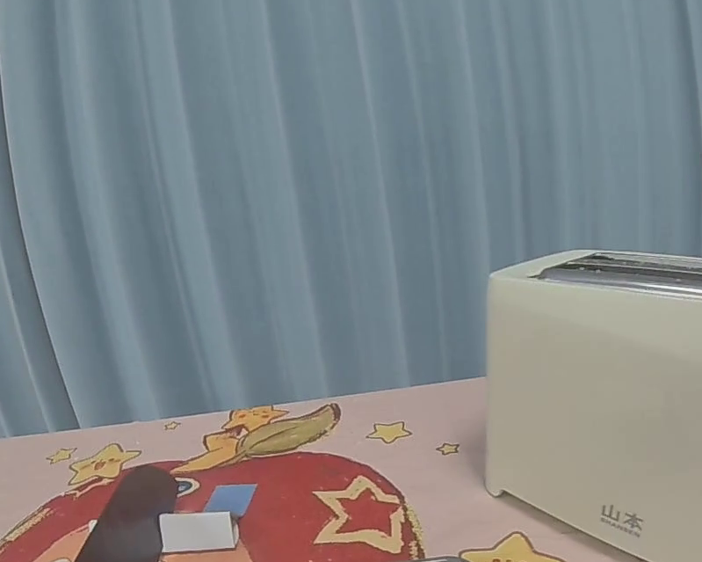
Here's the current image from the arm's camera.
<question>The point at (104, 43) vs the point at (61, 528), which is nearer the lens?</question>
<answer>point at (61, 528)</answer>
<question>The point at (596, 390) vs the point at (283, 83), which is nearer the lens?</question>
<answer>point at (596, 390)</answer>
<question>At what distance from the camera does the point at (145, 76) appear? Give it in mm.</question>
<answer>935</answer>
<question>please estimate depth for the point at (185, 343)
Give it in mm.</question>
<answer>1039</answer>
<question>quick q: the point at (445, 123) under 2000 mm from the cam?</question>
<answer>Yes.</answer>
